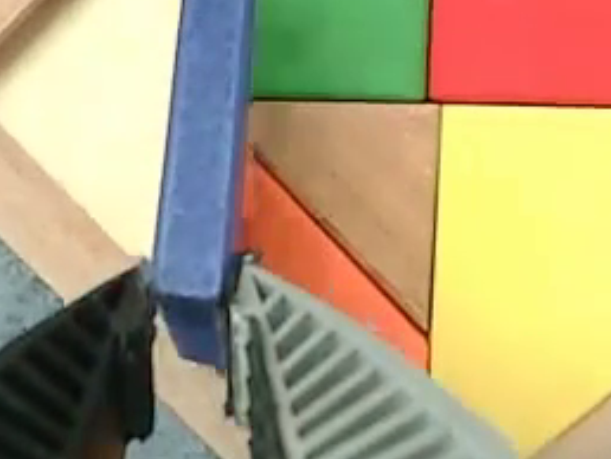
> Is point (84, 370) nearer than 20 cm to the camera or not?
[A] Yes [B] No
A
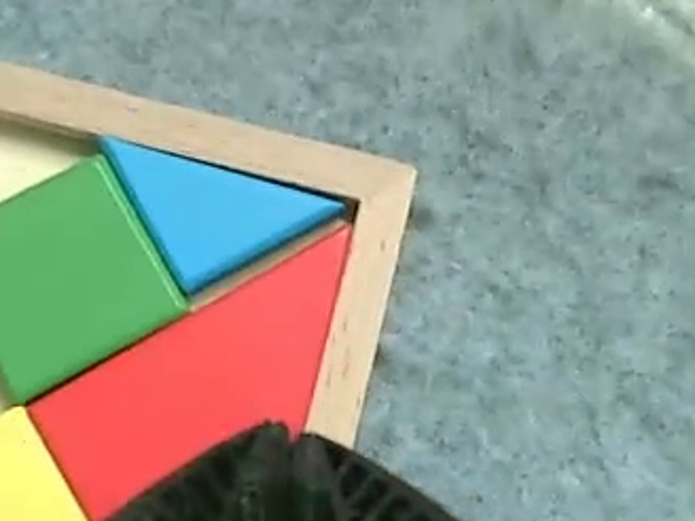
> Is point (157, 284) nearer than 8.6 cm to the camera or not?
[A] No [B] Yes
A
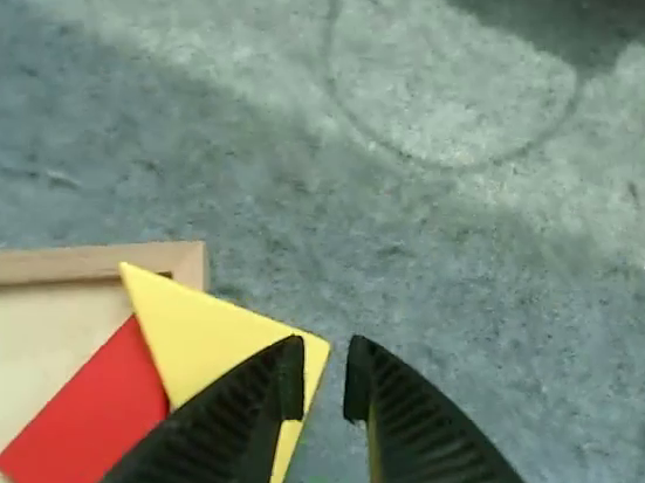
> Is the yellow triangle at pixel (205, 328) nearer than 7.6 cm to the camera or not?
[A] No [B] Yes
A
